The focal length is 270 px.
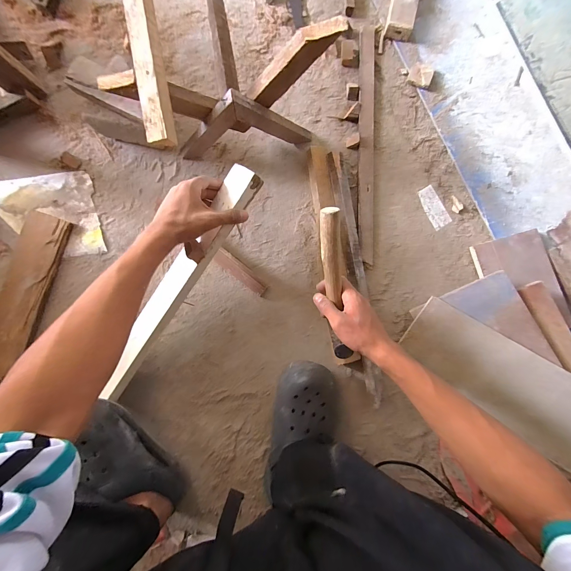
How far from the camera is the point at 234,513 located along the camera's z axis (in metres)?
0.41

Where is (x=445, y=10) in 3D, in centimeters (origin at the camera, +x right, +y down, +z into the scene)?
(33.3, -57.1, 55.9)

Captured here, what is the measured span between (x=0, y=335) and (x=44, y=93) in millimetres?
492

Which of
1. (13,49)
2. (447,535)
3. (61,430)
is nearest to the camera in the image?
(447,535)

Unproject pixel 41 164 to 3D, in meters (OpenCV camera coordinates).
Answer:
(-0.507, -0.251, 0.558)

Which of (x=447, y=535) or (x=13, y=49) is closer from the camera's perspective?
(x=447, y=535)

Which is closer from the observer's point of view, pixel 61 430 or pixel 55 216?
pixel 61 430

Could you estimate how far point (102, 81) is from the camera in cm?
38.5

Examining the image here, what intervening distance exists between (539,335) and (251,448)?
0.56m

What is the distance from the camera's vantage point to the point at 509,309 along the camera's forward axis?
18.79 inches

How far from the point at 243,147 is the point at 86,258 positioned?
391 millimetres

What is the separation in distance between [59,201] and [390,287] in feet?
2.27

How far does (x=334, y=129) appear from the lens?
56.1 cm

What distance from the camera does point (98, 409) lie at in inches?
17.33

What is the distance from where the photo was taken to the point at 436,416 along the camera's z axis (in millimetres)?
333

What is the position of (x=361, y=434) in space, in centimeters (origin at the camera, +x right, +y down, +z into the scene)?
(15.3, 30.0, 53.9)

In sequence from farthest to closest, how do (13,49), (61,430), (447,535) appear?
(13,49) > (61,430) > (447,535)

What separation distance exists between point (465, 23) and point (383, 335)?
2.220 ft

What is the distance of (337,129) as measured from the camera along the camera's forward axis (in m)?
0.56

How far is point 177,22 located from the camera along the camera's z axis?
0.56 meters

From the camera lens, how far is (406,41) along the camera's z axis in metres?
0.56

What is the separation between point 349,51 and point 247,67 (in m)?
0.21
